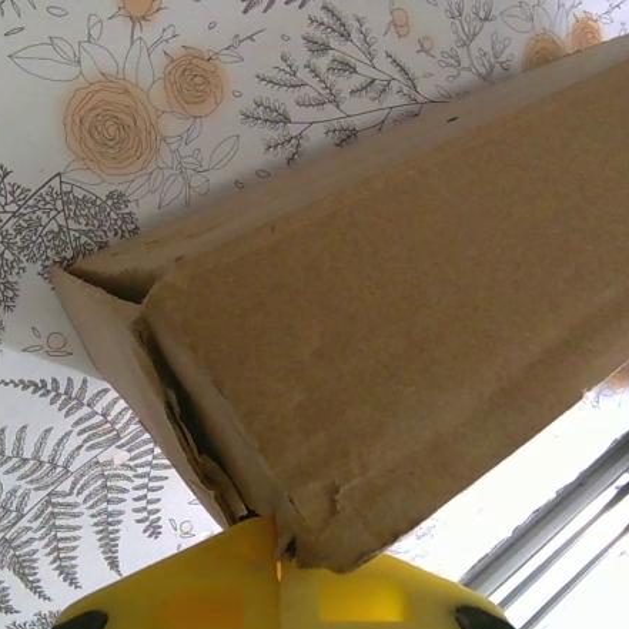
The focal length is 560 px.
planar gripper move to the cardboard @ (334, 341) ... 0.8 cm to the right, 3.4 cm up
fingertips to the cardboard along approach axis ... 0.9 cm
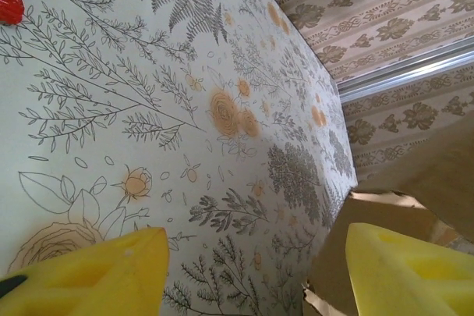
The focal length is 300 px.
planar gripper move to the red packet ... 10.8 cm to the left, 6.3 cm up
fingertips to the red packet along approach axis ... 7.5 cm
